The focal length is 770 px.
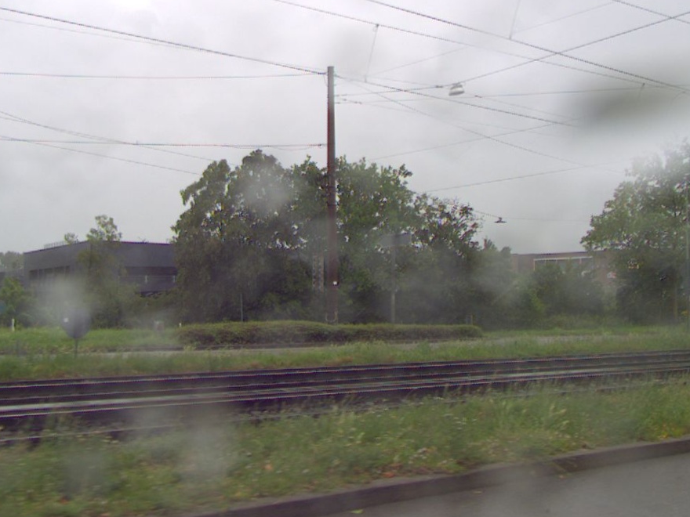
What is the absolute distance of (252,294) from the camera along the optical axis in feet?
166

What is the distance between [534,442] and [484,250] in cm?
4943

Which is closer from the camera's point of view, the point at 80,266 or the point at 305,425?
the point at 305,425

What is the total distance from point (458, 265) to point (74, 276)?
28.7m

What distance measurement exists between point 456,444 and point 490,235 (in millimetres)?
52000

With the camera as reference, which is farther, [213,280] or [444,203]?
[444,203]

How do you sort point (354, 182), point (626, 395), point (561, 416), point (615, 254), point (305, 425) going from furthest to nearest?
point (615, 254) > point (354, 182) > point (626, 395) > point (561, 416) > point (305, 425)

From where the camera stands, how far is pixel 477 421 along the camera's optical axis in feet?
25.1

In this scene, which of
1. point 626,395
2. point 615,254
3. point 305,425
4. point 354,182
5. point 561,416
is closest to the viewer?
point 305,425

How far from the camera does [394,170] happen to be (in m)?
57.9

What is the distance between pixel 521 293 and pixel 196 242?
2460cm

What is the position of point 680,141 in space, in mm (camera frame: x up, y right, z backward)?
(8396, 24763, -63474)

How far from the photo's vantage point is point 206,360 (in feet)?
47.3

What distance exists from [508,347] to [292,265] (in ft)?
121

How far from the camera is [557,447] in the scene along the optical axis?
7.11 m

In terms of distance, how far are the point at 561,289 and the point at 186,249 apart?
104 ft

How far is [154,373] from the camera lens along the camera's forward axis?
41.3ft

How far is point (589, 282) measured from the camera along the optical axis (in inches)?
2602

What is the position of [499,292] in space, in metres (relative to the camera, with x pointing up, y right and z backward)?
(-2.40, 10.71, -57.63)

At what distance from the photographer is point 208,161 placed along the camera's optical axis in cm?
5256

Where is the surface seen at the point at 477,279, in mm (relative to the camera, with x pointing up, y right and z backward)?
(-1380, 8779, -54816)

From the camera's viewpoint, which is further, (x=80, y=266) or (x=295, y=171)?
(x=80, y=266)

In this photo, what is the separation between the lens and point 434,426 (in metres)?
6.73
